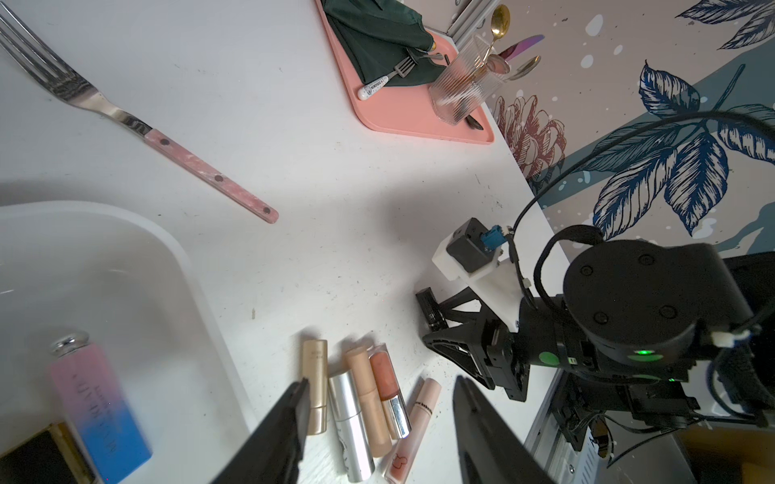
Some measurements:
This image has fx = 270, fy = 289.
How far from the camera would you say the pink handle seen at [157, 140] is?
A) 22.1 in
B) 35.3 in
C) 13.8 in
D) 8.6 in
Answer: D
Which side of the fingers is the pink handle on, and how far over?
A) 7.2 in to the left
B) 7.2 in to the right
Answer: A
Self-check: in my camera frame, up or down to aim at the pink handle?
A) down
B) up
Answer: B
